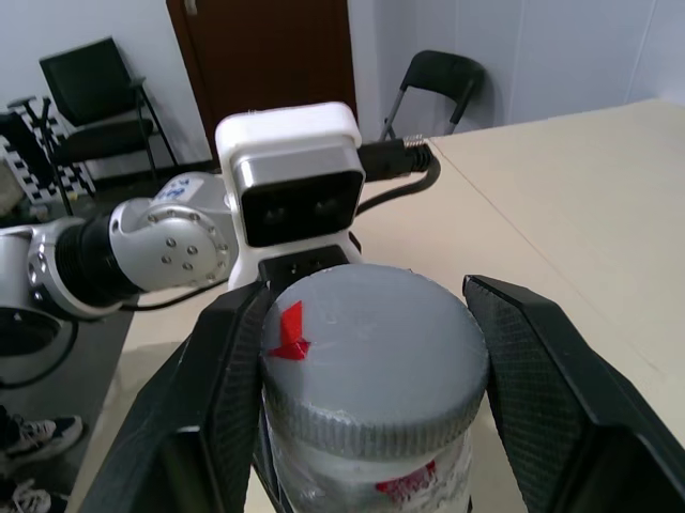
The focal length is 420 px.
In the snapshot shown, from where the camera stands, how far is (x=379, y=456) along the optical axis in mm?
68

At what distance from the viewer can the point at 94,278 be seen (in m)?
0.236

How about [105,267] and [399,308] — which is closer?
[399,308]

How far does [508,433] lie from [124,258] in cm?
21.0

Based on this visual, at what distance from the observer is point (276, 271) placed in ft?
0.532

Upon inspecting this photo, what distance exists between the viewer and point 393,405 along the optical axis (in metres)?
0.069

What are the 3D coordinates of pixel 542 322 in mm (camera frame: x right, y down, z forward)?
(35, 11, 72)

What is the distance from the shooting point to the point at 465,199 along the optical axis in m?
0.487

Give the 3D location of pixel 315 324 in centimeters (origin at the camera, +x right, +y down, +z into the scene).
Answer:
(-0.4, 1.3, 8.2)

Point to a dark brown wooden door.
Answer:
[262, 55]

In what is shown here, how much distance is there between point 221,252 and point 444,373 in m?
0.176

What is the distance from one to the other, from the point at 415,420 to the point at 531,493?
0.025 meters

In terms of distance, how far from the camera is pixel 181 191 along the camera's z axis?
0.758 feet

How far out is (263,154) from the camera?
0.420 ft

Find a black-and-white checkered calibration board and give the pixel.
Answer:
(23, 168)

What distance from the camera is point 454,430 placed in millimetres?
70

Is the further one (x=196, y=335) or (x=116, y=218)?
(x=116, y=218)

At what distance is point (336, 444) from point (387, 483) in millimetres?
13

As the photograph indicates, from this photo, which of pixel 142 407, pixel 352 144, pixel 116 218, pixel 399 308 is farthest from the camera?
pixel 116 218
